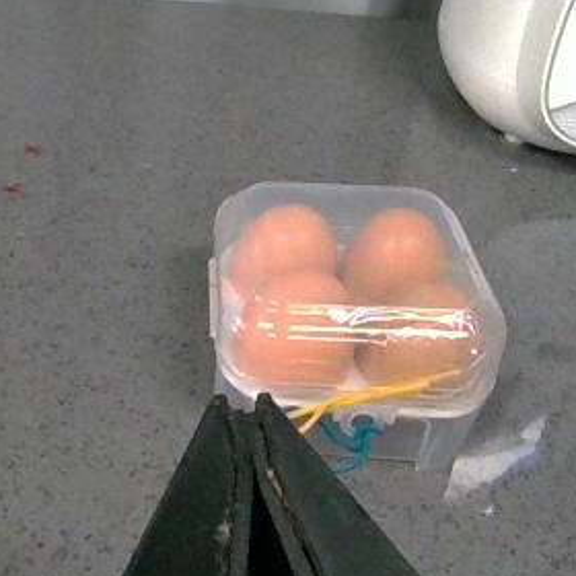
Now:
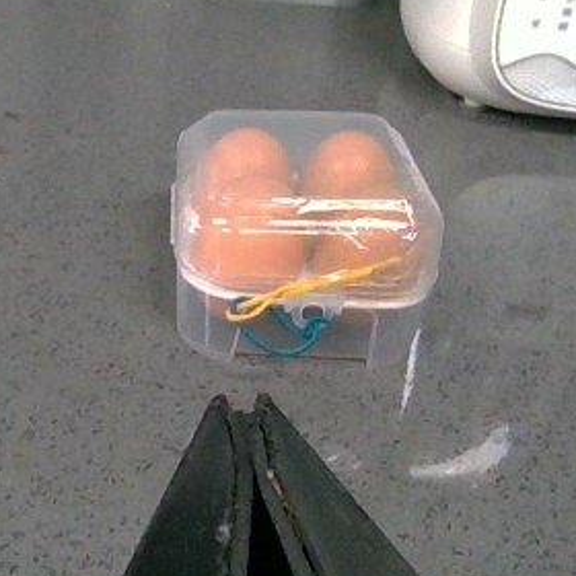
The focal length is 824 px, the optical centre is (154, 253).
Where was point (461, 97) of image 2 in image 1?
[502, 133]
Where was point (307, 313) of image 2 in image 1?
[357, 422]
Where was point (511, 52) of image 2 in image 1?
[561, 96]
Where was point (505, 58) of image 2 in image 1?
[554, 102]
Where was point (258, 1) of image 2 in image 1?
[285, 9]
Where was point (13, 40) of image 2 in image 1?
[32, 55]
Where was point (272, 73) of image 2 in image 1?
[303, 99]
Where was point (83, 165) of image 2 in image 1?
[109, 214]
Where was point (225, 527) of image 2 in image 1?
on the gripper
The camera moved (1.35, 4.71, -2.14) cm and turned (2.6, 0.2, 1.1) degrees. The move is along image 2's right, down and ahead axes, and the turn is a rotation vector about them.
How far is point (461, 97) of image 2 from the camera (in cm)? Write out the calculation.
Same point in image 1: (502, 133)
Lens distortion: small
Without the rotation = (502, 133) rotated by (-2.6, -0.2, -1.1) degrees = (495, 165)
Shift in y = 165 - 97 = 68 px
Pixels from centre = 165 - 253 = -88 px
Depth = (focal length * move down - pixels from centre * move ahead) / shift = (824 * 4.71 - (-88) * (-2.14)) / 68 = (3881.04 - 188.32) / 68 = 3692.72 / 68 = 54.3 cm
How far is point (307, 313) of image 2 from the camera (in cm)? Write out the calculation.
Same point in image 1: (357, 422)
Lens distortion: small
Without the rotation = (357, 422) rotated by (-2.6, -0.2, -1.1) degrees = (360, 457)
Shift in y = 457 - 313 = 144 px
Pixels from centre = 457 - 253 = 204 px
Depth = (focal length * move down - pixels from centre * move ahead) / shift = (824 * 4.71 - 204 * (-2.14)) / 144 = (3881.04 - (-436.56)) / 144 = 4317.6 / 144 = 30.0 cm
